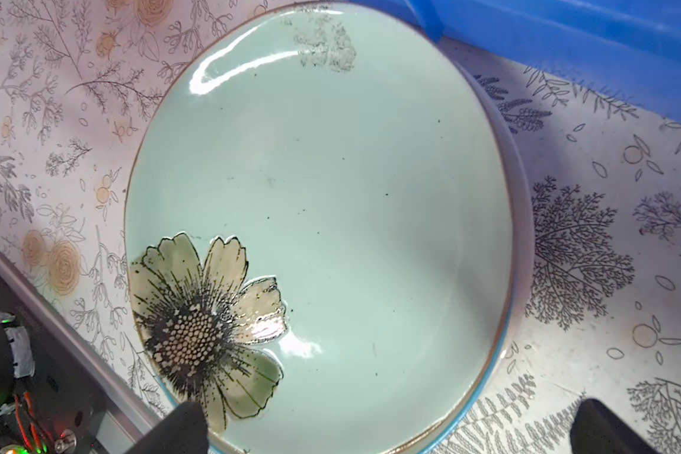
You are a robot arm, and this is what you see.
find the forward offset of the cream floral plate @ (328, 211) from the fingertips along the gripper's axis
11.6 centimetres.
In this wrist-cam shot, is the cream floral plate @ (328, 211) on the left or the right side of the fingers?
Left.
